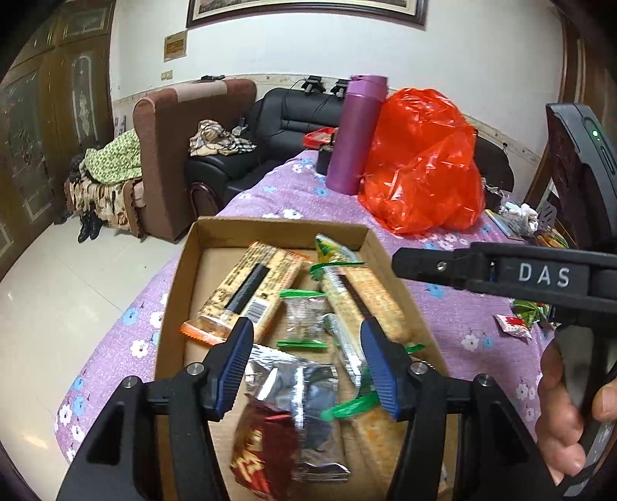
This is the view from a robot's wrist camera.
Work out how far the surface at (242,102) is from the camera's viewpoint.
1361 mm.
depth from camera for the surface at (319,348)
190 mm.
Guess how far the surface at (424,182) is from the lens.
305 mm.
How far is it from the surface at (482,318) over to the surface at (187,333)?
329 mm.
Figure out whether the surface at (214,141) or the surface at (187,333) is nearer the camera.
The surface at (187,333).
